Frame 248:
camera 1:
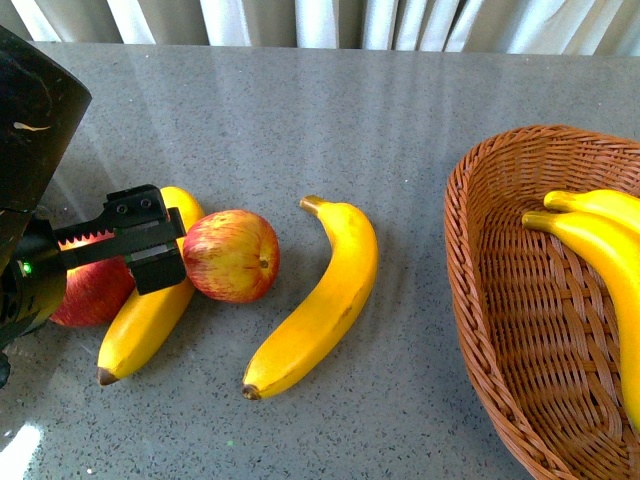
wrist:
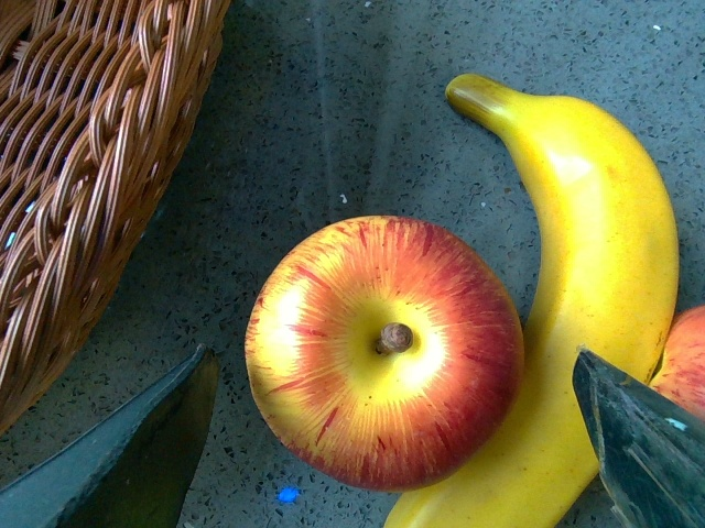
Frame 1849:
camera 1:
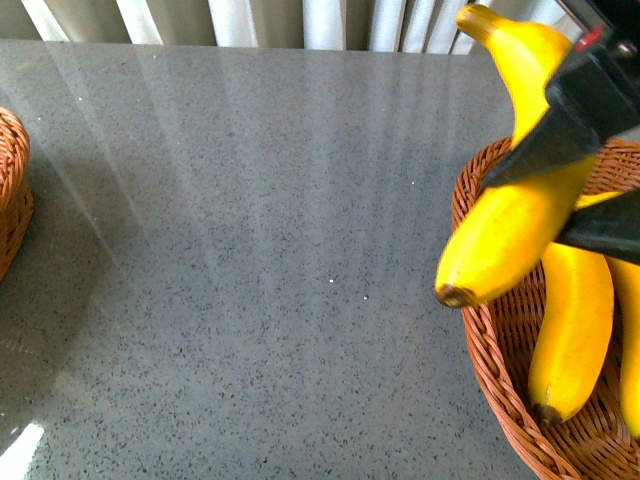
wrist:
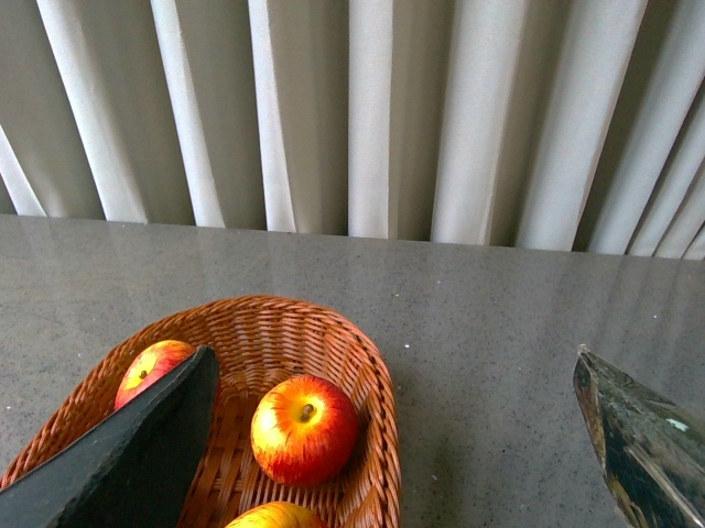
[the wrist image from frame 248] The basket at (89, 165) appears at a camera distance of 102 mm.
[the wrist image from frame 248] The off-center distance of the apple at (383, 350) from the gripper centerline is 1 mm left.
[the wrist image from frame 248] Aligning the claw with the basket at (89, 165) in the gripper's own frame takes 70 mm left and 39 mm up.
